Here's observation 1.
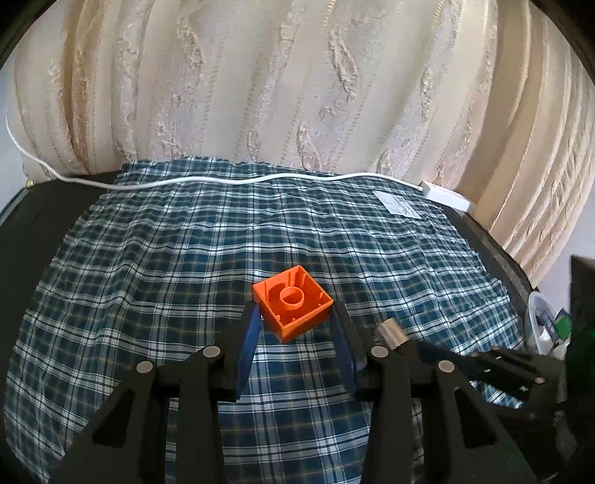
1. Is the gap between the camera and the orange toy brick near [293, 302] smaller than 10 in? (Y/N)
Y.
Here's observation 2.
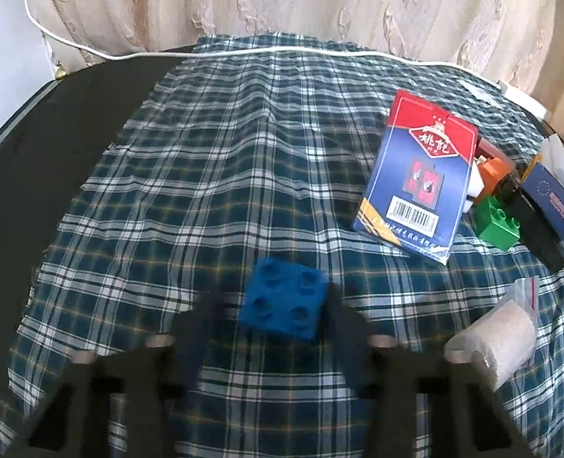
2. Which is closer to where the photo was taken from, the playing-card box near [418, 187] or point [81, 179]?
playing-card box near [418, 187]
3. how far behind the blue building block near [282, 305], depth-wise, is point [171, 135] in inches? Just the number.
3.9
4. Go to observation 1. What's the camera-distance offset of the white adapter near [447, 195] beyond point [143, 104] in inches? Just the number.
7.8
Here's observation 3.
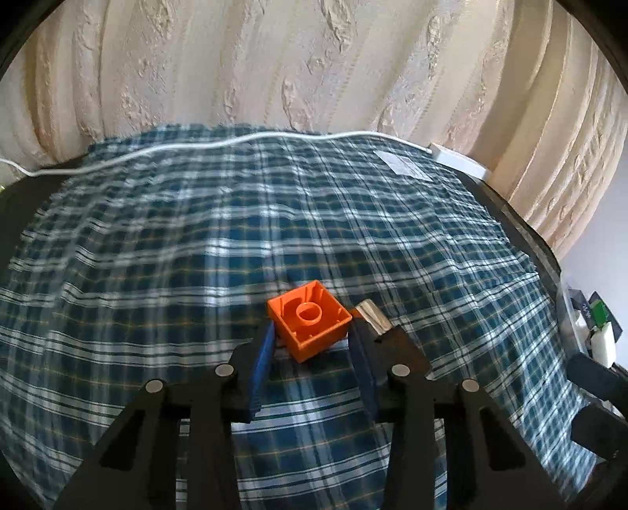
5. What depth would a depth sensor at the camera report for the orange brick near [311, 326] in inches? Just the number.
4.4
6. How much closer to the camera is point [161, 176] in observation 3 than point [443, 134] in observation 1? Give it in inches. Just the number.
6.8
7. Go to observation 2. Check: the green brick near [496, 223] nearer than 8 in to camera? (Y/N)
Y.
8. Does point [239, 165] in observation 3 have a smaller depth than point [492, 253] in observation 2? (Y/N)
N.
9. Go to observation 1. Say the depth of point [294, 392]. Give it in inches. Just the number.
5.4
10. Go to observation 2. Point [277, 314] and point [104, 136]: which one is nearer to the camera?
point [277, 314]
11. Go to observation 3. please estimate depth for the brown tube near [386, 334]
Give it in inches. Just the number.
4.9
